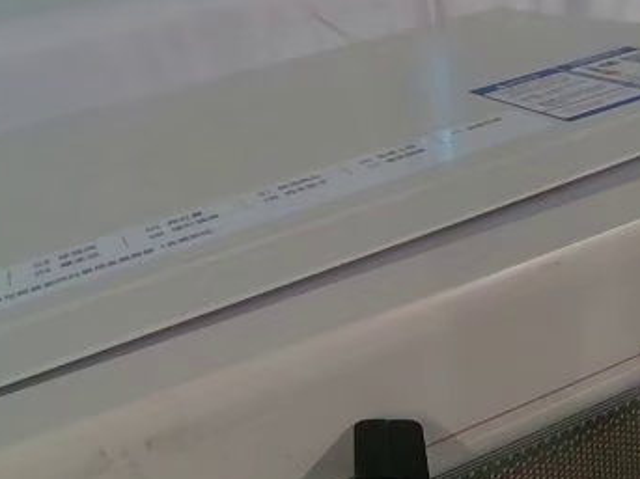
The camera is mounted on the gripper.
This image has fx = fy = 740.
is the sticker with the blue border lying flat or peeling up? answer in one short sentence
it's lying flat on the surface.
am i right that the spot at (62, 73) is further from camera than the spot at (620, 396)
Yep
Range to the spot at (581, 310)?
190 millimeters
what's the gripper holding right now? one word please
nothing
Give me the depth of the spot at (232, 252).
208 millimeters
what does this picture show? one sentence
a close, slightly blurry view of a big white object with a smooth top, a long strip of small print and a blue-edged label, with a black piece poking in at the bottom and some woven mesh in the corner.
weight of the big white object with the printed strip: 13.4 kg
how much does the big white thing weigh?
13.4 kg
